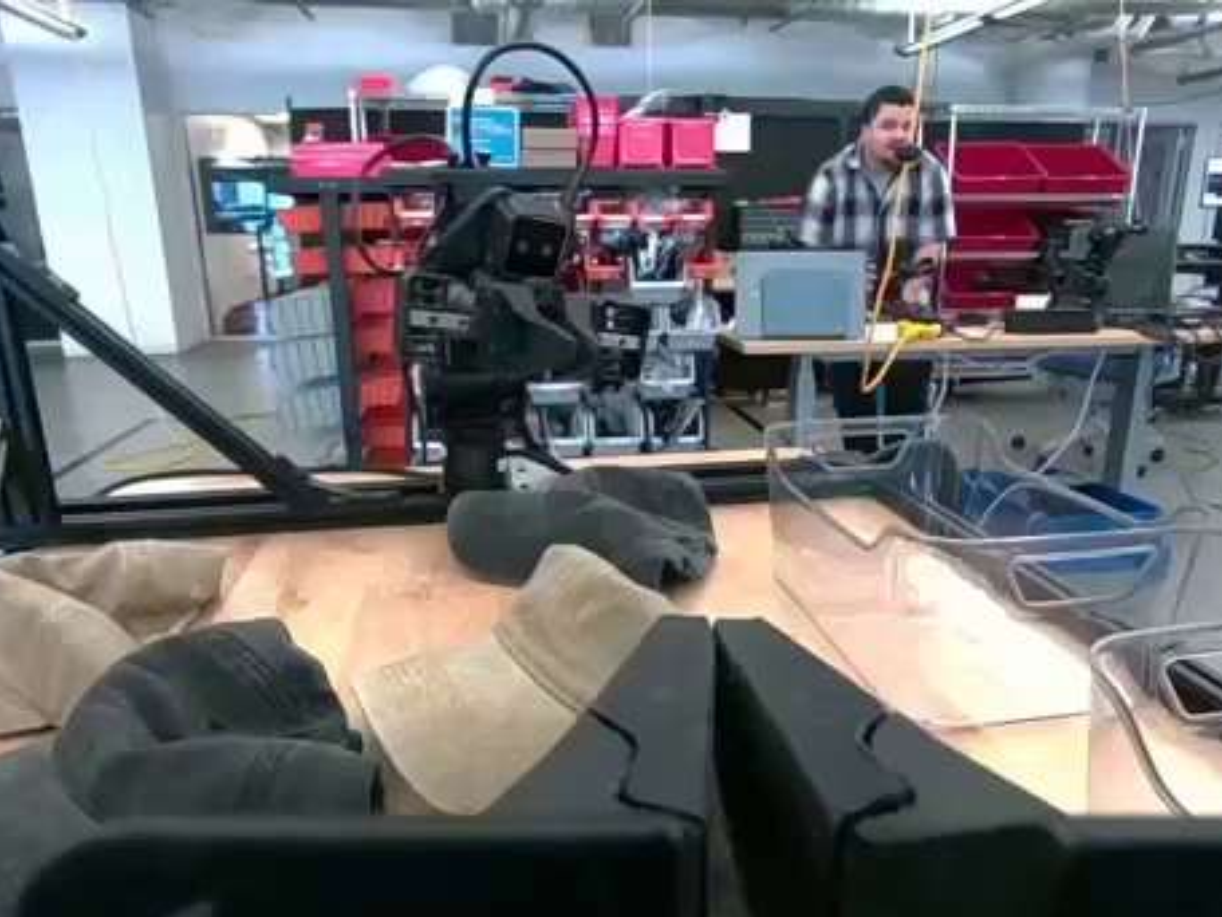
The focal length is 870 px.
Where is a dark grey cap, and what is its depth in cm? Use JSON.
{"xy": [615, 510], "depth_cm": 62.0}
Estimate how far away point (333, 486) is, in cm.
75.6
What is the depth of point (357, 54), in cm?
440.6
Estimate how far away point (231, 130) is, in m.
4.448
